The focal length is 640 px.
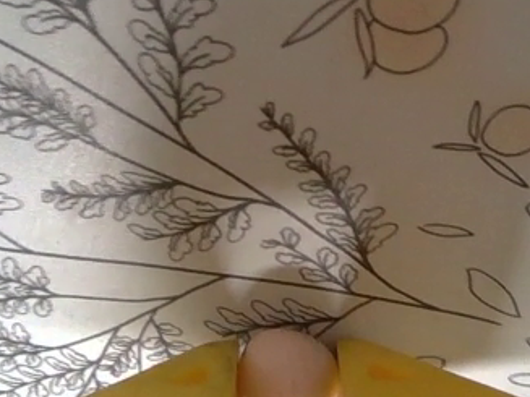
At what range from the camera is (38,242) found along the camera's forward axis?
3.42 inches

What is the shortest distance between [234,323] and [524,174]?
45 mm

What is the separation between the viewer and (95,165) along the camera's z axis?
3.06 inches

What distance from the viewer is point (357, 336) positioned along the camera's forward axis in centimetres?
9.3

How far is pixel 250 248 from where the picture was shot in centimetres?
8.4

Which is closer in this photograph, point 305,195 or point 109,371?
point 305,195

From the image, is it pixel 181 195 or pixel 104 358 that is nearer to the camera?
pixel 181 195

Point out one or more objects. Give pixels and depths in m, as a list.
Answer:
- pale pinkish earbud [286,387]: 0.086 m

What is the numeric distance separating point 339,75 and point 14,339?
0.220 feet

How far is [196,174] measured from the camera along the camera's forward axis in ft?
0.25

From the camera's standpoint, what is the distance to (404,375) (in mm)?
81

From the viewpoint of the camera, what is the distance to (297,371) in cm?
8.7

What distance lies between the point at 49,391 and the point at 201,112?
61mm

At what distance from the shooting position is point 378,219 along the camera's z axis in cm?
7.9

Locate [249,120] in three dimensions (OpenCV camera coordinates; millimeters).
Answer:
(-2, -9, 72)

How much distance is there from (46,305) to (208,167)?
0.119ft

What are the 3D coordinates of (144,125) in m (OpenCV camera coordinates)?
(-0.014, -0.009, 0.074)
